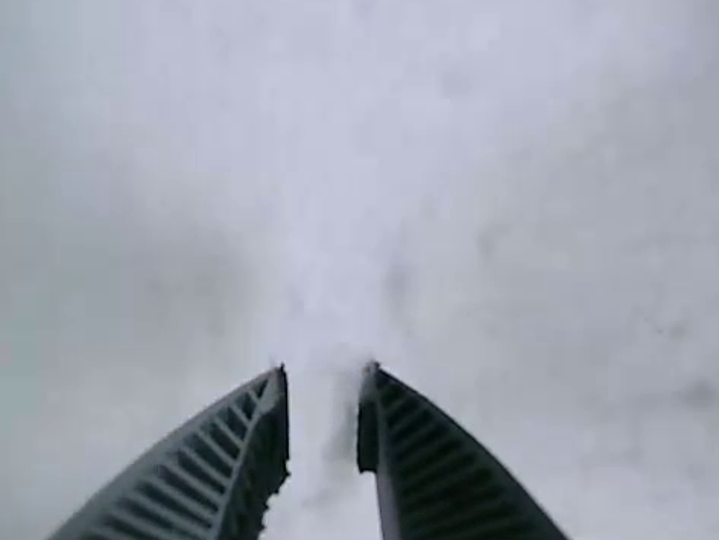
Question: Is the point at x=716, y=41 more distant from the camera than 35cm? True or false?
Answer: false

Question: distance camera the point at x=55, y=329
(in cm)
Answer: 19.4cm

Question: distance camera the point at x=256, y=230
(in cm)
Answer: 18.8cm

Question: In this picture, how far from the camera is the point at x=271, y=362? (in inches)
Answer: 7.4in

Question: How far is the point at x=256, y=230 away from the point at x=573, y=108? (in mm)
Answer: 89mm

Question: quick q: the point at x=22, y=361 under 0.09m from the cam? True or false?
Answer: false

